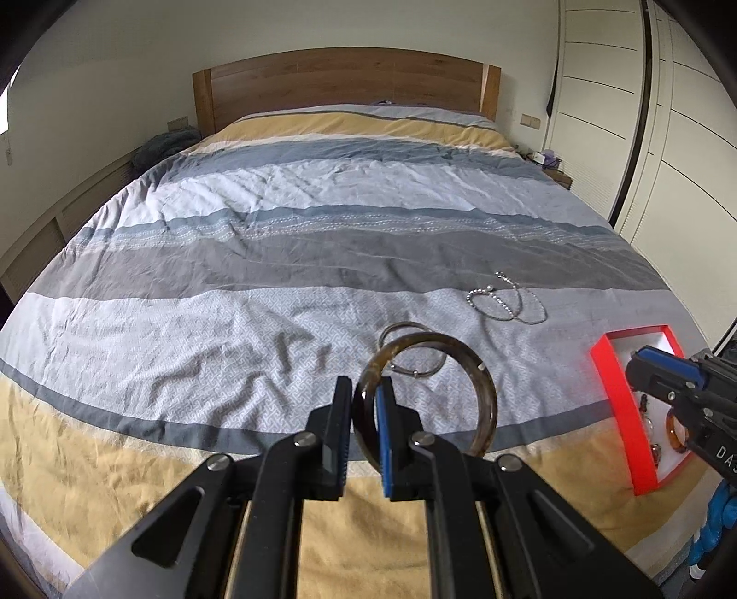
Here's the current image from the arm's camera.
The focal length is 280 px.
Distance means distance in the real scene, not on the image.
Point column 445, row 424 lies at a distance from point column 252, row 102 of about 180.6 cm.
Point column 280, row 347 sits 27.7 cm from the camera.
Checking point column 252, row 102 against point column 346, row 289, the one with less depth is point column 346, row 289.
Point column 346, row 289 and point column 514, row 404 are 22.7 cm apart.
From point column 280, row 347 to point column 575, row 164 it is 199.3 cm.
Measured from the camera, point column 575, row 164 is 125.8 cm away.
Comparing point column 462, row 506 and point column 445, row 424, the more distant object is point column 445, row 424.
Along the camera's viewing axis, point column 514, row 404 is 24.0 cm out.
